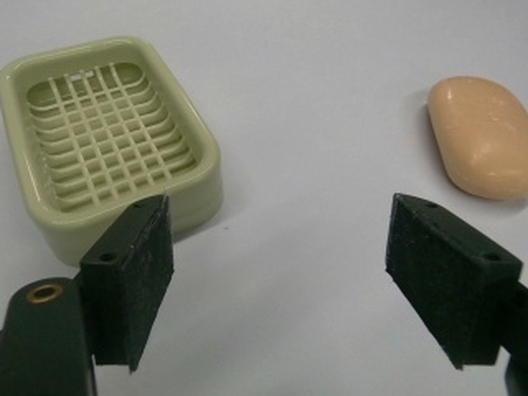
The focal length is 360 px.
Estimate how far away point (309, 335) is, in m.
0.15
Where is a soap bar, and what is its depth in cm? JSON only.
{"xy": [485, 134], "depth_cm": 19.2}
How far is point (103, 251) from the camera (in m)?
0.07
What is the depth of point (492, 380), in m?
0.14
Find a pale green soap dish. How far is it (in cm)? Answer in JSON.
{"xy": [113, 142], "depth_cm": 18.1}
